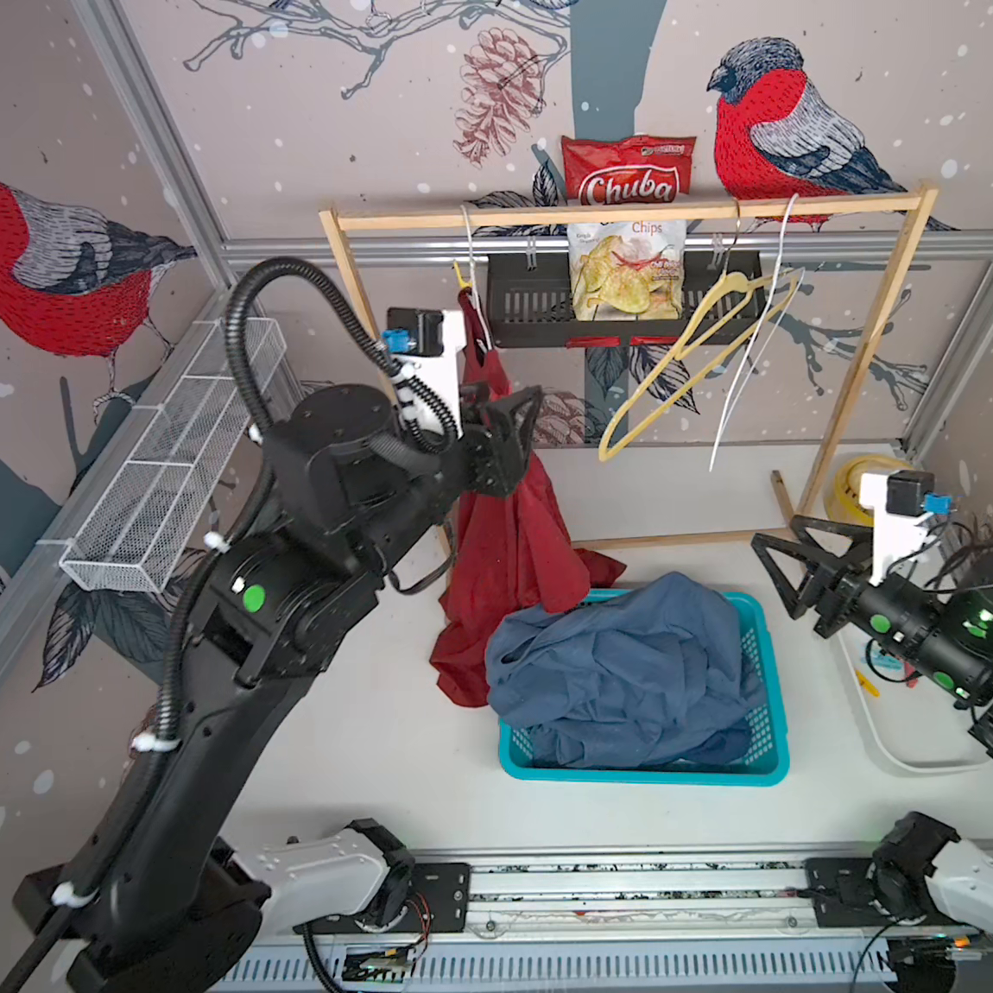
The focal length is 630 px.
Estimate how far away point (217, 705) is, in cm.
35.9
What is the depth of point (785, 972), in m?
0.708
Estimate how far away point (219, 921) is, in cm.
40.6
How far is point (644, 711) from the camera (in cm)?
79.4
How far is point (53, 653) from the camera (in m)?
0.676
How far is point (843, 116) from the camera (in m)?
0.845
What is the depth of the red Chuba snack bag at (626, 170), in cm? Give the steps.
Physical size ≈ 18.0 cm
Edge pixels: (561, 170), (692, 170)
Size in pixels = 692 − 561 = 131 px
Distance = focal length × physical size ÷ size in pixels = 630 × 18.0 ÷ 131 = 86.6 cm
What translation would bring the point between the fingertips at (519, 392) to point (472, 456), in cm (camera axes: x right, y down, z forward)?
-2.7, 6.1, -7.8
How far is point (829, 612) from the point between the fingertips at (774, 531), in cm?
10.3
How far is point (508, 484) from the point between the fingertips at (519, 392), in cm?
11.1
